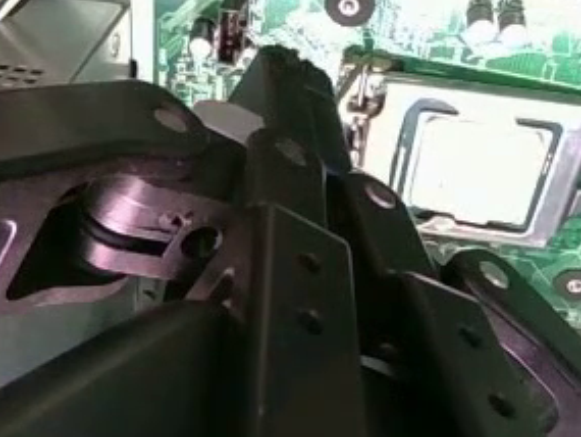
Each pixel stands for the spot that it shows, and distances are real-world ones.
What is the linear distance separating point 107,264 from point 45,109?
0.024 metres

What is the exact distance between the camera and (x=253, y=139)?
12.2 cm

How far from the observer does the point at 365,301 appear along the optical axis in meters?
0.110

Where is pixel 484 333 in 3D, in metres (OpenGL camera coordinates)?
(0.023, -0.014, -0.100)

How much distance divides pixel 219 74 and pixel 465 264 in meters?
0.111

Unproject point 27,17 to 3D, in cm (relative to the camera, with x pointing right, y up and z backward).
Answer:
(-6.9, 5.2, -20.3)

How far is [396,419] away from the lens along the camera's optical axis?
91mm

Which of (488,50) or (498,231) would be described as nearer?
(488,50)

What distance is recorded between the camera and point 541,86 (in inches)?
7.95

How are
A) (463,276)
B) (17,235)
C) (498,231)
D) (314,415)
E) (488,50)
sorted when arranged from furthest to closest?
1. (498,231)
2. (488,50)
3. (463,276)
4. (17,235)
5. (314,415)

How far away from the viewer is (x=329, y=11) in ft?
0.648

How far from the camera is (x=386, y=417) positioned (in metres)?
0.091

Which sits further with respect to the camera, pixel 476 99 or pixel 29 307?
pixel 476 99

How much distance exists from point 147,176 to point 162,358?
3.5 cm

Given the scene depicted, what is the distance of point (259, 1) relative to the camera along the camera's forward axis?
0.199 meters

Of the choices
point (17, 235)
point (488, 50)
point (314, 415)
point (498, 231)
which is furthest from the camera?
point (498, 231)

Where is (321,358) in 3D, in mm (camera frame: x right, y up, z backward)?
(3, -13, -80)

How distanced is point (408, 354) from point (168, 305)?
0.029m

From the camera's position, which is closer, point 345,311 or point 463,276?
point 345,311

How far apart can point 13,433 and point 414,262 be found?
0.066m

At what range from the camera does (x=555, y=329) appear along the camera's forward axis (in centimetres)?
11.9

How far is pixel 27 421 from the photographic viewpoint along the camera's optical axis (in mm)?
66
